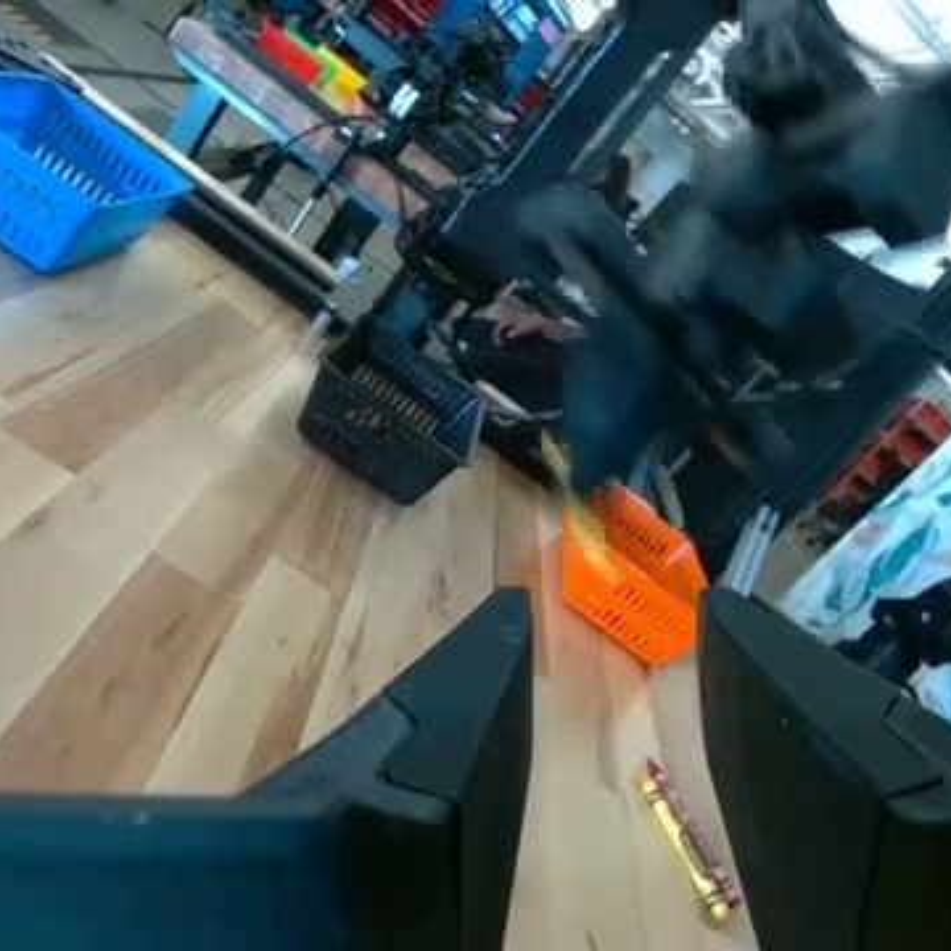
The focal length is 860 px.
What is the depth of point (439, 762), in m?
0.06
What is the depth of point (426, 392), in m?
0.67
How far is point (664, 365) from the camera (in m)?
0.39
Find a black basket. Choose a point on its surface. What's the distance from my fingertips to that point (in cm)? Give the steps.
Where the fingertips would meet: at (627, 631), depth: about 11.0 cm
Black basket: at (392, 413), depth: about 52.6 cm
Ahead = object depth - fingertip depth = 52.6 - 11.0 = 41.6 cm
Right of the fingertips: about -10.6 cm
Down from the fingertips: about -6.1 cm
Total distance = sqrt(ahead^2 + right^2 + down^2) = sqrt(41.6^2 + (-10.6)^2 + (-6.1)^2) = 43.4 cm
